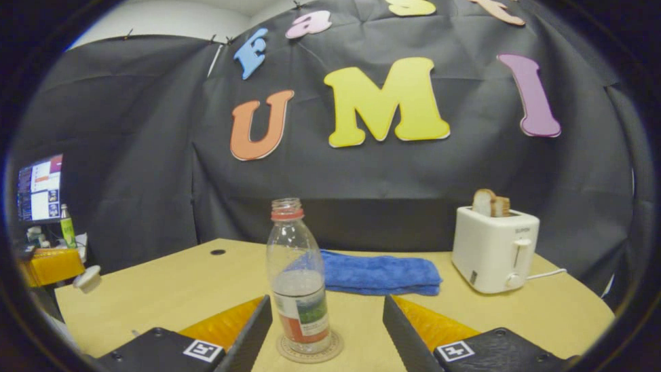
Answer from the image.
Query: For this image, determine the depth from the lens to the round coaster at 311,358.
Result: Estimated at 19.1 centimetres.
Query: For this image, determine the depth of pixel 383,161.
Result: Estimated at 59.7 centimetres.
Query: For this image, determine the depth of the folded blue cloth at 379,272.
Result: Estimated at 44.1 centimetres.
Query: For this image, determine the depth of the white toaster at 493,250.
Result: Estimated at 27.9 centimetres.
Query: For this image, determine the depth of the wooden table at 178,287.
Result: Estimated at 36.1 centimetres.
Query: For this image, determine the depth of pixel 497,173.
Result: Estimated at 44.7 centimetres.
